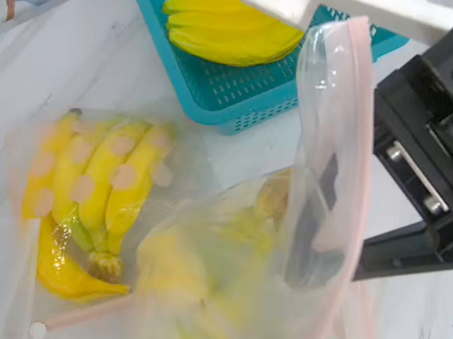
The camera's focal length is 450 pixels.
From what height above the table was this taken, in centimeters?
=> 47.7 centimetres.
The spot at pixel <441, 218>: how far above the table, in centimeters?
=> 32.7 centimetres.
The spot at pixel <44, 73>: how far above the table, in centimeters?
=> 0.0 centimetres.
